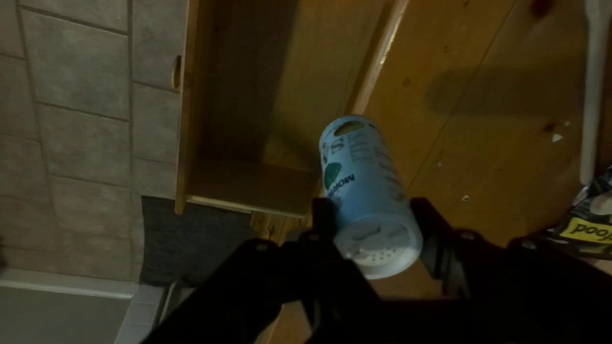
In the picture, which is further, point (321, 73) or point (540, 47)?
point (321, 73)

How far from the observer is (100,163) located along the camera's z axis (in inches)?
54.32

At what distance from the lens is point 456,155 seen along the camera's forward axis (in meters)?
0.352

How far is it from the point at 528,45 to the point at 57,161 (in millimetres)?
1577

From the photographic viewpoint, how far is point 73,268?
171.6cm

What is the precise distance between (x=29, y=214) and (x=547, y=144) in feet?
6.086

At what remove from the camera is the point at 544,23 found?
0.917 ft

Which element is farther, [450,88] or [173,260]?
[173,260]

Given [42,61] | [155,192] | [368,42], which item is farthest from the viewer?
[155,192]

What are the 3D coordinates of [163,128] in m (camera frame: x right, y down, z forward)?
(-0.538, -0.168, 1.304)

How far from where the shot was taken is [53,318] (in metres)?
1.584

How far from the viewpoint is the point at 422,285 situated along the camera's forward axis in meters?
0.475

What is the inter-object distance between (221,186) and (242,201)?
48mm

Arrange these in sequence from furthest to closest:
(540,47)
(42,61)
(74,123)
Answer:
(74,123), (42,61), (540,47)

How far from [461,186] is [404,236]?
26.2cm

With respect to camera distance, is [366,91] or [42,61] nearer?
[366,91]

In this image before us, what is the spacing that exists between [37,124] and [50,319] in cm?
90.7

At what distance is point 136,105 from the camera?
1244 mm

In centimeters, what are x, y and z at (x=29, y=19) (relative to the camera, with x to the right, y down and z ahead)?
(-83.8, -46.6, 105.9)

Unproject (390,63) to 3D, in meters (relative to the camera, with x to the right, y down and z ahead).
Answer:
(0.069, -0.093, 0.294)

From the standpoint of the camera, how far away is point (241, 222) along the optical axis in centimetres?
159.0

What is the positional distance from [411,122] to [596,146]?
0.190 meters

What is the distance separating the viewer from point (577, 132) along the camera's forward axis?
34.5 cm
